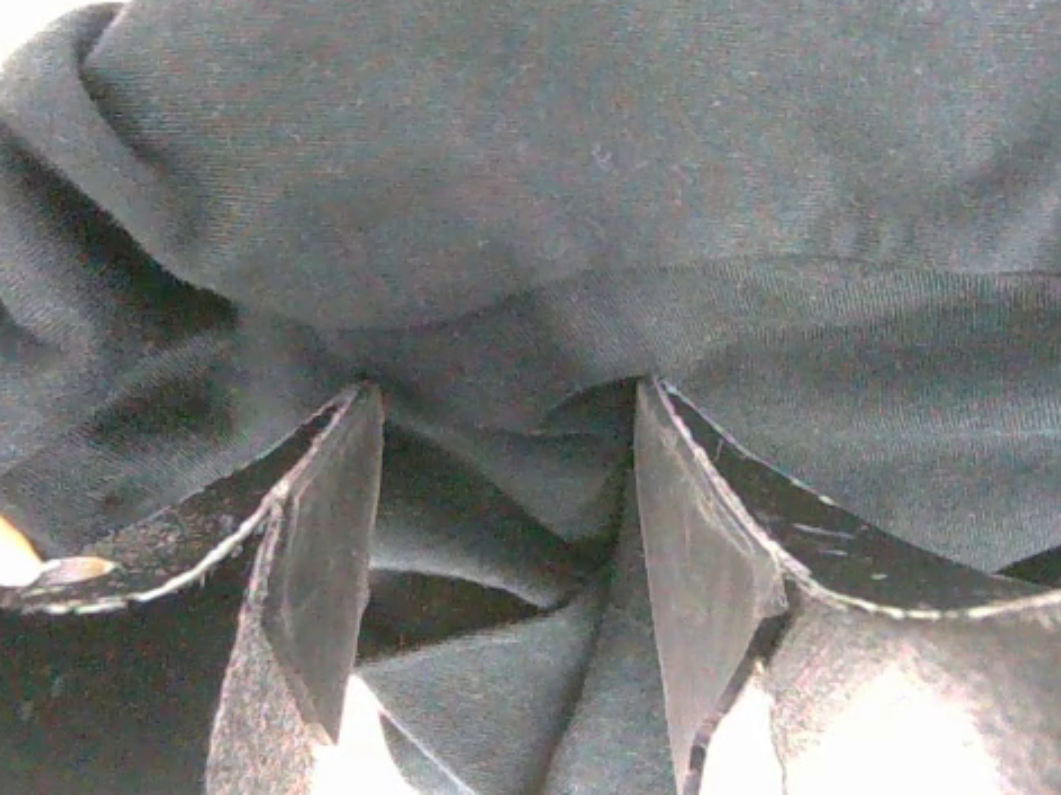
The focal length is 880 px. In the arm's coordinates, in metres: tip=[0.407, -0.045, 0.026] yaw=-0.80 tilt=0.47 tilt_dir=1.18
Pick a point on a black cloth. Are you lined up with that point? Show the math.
Black cloth: at (778, 81)
Going straight down, the gripper lands at: (504, 403)
Offset right in the image ≈ 0.038 m
Offset up in the image ≈ 0.055 m
Image right, in the arm's axes = (cos(yaw), sin(yaw)) = (cos(-0.80), sin(-0.80)) = (0.697, -0.717)
Image up, in the arm's axes = (-sin(yaw), cos(yaw)) = (0.717, 0.697)
Move = offset right * image right + offset up * image up = 0.038 * (0.697, -0.717) + 0.055 * (0.717, 0.697) = (0.066, 0.011) m
Goal = tip + move = (0.407, -0.045) + (0.066, 0.011) = (0.473, -0.034) m
Length of the move = sqrt(0.066^2 + 0.011^2) = 0.067 m
Lined up (within 0.02 m)? 0.067 >= 0.02, so no
